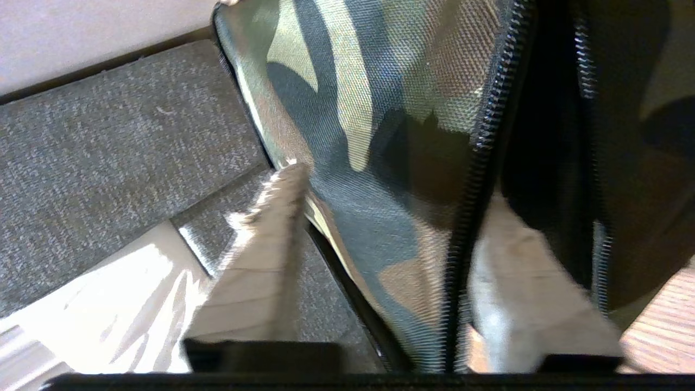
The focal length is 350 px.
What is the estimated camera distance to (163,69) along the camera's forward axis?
56.0 cm

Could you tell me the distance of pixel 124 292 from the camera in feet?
1.97

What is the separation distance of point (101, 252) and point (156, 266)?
0.09m

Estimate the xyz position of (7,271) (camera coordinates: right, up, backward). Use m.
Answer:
(-0.501, -0.107, -0.505)

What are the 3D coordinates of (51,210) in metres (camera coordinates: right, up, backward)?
(-0.454, -0.018, -0.524)

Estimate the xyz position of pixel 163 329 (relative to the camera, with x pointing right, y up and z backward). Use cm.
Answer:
(-34.3, -24.0, -63.4)

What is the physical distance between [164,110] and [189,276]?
0.30 m

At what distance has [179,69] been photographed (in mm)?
568

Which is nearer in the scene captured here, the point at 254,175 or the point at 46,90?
the point at 46,90

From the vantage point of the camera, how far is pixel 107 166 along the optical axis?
0.55 metres

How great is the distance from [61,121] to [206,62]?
0.23m

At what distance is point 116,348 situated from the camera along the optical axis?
60.3 centimetres

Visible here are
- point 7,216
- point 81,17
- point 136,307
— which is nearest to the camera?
point 81,17

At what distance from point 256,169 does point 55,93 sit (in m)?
0.32

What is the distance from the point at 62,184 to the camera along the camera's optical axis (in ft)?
1.73

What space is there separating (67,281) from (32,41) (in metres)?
0.35

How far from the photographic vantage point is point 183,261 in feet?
2.10

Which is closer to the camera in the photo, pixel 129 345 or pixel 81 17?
pixel 81 17

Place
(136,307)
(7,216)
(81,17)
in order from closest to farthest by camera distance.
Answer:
(81,17) → (7,216) → (136,307)

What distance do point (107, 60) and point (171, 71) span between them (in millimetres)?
94

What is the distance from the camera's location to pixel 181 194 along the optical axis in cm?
59.1

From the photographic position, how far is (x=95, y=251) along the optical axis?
1.811ft
